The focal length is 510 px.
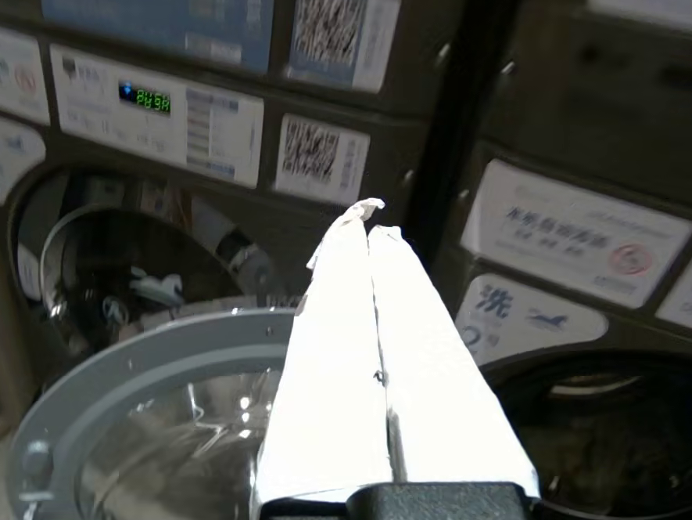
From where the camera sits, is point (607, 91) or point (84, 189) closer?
point (607, 91)

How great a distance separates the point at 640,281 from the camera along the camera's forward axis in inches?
20.52

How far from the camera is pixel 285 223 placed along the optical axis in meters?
0.607

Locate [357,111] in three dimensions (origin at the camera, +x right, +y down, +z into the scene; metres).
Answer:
(0.011, -0.148, 0.509)

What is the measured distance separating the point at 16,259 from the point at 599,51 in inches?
34.29

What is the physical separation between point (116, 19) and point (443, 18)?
342 mm

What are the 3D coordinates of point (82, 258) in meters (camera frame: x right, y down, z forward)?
(-0.426, -0.003, 0.797)

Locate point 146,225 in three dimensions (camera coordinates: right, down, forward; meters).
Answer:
(-0.283, -0.048, 0.705)

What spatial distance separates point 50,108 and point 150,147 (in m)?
0.152

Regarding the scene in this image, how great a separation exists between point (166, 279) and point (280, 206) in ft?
0.860

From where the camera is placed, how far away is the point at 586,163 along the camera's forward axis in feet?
1.541

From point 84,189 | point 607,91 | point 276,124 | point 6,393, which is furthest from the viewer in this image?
point 6,393

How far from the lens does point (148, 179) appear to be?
63.0cm

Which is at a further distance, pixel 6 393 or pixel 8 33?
pixel 6 393

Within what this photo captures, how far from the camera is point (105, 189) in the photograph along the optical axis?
67.0 cm

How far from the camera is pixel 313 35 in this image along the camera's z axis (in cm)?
47.8

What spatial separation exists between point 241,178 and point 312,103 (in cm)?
12.9

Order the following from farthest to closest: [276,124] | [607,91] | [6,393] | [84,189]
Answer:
[6,393]
[84,189]
[276,124]
[607,91]

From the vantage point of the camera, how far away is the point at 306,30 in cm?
47.7

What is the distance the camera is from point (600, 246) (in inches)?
20.32

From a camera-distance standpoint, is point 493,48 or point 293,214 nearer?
point 493,48

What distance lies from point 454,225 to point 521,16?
0.215m

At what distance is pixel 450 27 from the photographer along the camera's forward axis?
46.2 centimetres
